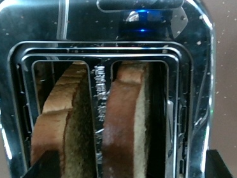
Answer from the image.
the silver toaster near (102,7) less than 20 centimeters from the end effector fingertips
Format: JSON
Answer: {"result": true}
